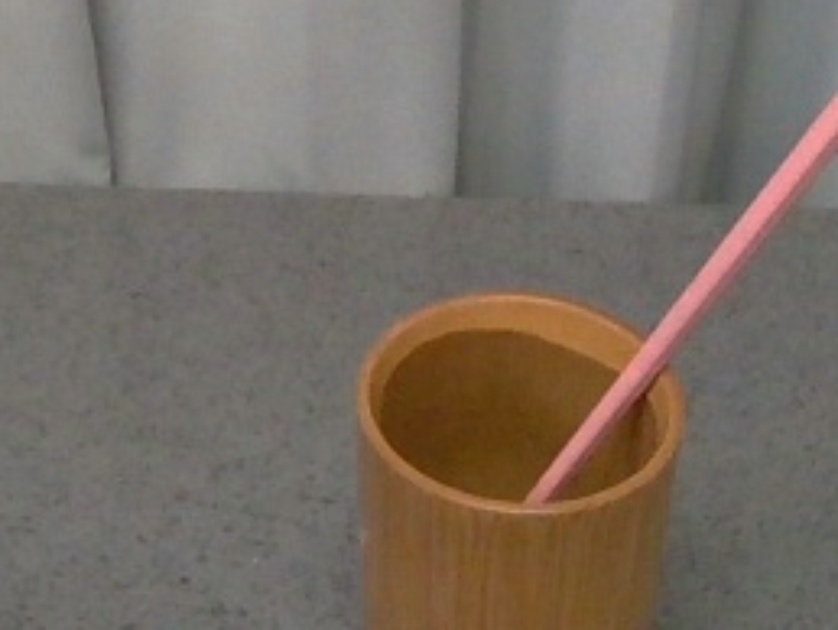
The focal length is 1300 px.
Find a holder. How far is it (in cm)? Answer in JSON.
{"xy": [518, 563], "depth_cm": 30.3}
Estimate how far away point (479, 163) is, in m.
0.670
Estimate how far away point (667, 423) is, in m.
0.317
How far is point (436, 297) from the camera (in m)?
0.573
